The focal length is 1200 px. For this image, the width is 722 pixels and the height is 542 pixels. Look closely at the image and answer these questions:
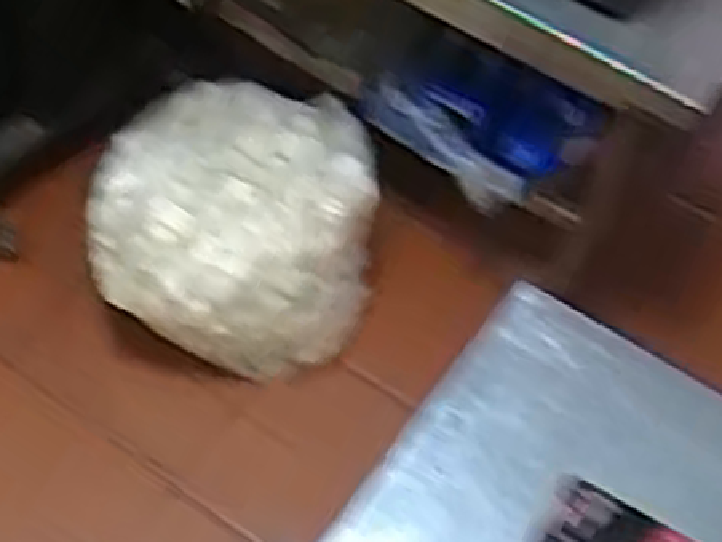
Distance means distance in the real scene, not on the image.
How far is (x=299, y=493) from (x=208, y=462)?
139 millimetres

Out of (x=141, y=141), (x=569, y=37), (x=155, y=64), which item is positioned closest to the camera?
(x=569, y=37)

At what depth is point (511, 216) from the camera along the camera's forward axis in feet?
6.425

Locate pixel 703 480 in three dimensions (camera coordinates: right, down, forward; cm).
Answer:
(21.6, 13.3, 78.3)

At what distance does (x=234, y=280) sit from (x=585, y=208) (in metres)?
0.562

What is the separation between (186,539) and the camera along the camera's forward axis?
159.5 cm

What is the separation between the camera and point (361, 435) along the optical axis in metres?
1.695

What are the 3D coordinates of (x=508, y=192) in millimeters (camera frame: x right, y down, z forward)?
(217, -116, 1797)

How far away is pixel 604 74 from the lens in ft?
4.827

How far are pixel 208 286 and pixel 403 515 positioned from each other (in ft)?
2.837

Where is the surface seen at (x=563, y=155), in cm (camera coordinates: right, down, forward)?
(28.5, -16.3, 173.3)

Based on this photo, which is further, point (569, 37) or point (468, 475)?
point (569, 37)

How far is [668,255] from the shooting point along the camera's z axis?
1831mm

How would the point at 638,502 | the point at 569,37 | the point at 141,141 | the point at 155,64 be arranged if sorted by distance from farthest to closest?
1. the point at 155,64
2. the point at 141,141
3. the point at 569,37
4. the point at 638,502

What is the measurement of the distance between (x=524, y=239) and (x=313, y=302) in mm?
461

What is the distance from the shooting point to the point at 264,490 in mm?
1637

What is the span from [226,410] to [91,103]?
1.741ft

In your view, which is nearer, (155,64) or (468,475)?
(468,475)

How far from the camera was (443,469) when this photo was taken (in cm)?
79.1

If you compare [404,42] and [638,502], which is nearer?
[638,502]

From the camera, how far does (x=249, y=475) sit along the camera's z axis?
1652 millimetres

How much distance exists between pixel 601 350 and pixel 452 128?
3.130 feet

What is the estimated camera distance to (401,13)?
1.730m
